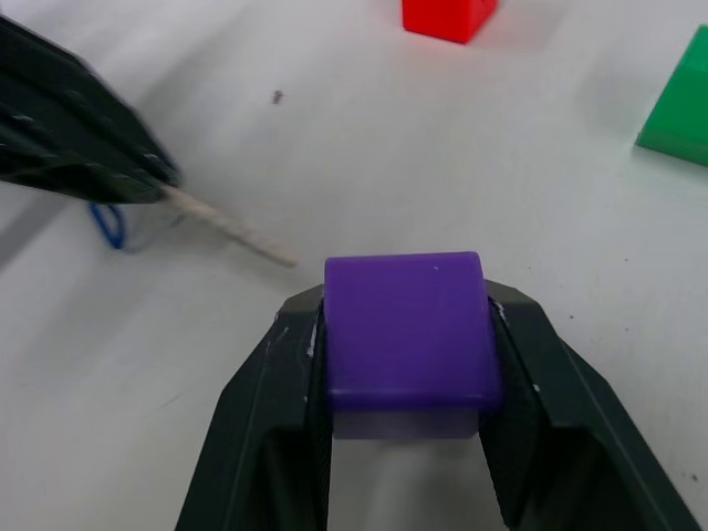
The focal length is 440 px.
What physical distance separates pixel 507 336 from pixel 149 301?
102 mm

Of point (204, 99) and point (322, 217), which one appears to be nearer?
point (322, 217)

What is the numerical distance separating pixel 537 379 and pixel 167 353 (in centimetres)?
9.7

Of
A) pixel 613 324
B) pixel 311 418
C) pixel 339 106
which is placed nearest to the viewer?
pixel 311 418

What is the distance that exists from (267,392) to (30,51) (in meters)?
0.10

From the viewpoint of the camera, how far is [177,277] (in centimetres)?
12.8

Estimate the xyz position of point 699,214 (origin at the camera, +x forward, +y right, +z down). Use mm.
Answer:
(121, 98, -14)

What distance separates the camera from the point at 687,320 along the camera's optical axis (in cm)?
10.7

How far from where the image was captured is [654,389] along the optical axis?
9.9 cm

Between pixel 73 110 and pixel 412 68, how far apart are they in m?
0.12

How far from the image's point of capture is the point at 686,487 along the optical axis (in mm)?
88

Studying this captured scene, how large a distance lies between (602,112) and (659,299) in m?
0.07

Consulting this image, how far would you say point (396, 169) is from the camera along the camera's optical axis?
14.0 centimetres

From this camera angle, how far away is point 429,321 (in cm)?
7.4

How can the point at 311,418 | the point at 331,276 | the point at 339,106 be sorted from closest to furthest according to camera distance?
1. the point at 311,418
2. the point at 331,276
3. the point at 339,106

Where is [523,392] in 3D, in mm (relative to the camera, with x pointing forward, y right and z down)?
(62, 24, 19)

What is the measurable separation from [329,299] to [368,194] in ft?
0.21

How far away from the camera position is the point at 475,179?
0.439 feet

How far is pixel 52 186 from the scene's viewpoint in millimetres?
106

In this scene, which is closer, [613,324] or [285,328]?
[285,328]

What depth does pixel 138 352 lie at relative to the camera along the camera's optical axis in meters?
0.12

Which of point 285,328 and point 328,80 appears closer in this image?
point 285,328

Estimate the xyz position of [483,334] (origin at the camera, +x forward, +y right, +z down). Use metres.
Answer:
(0.072, 0.022, 0.012)
